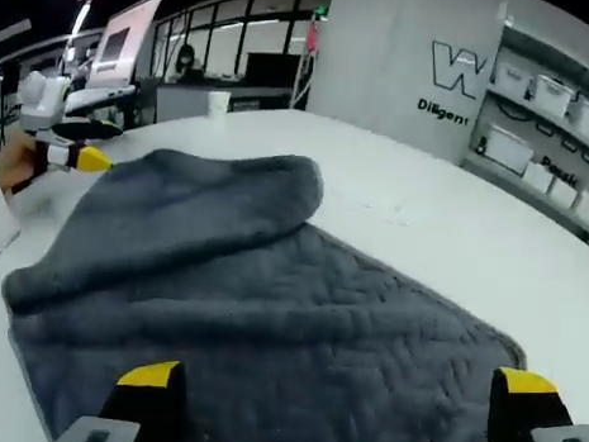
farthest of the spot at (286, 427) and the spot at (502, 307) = spot at (502, 307)
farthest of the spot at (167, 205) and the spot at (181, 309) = spot at (167, 205)
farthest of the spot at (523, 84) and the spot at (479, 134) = spot at (479, 134)
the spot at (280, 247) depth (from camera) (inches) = 10
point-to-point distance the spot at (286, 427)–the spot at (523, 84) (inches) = 91
